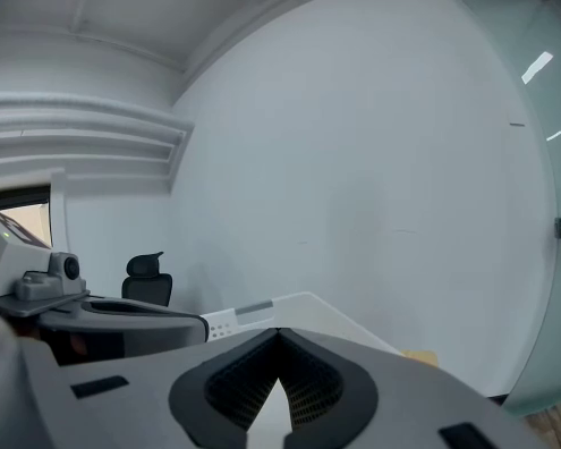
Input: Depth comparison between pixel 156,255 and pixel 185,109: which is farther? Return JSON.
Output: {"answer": "pixel 185,109"}
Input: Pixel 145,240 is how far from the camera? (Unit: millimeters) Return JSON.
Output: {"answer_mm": 1301}
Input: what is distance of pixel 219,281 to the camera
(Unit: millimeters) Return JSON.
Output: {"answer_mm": 1217}
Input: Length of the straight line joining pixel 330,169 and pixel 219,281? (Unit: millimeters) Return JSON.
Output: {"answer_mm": 1075}
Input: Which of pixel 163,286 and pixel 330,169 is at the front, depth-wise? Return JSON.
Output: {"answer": "pixel 330,169"}
